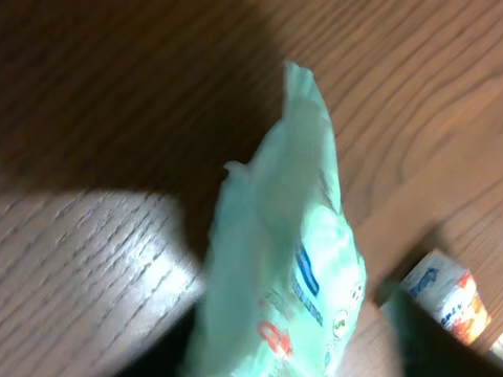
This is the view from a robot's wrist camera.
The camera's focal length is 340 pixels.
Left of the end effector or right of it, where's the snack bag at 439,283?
Right.
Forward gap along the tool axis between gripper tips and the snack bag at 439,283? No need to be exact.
8 cm.
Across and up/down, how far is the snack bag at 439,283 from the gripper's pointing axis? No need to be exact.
8 cm to the right and 6 cm down.
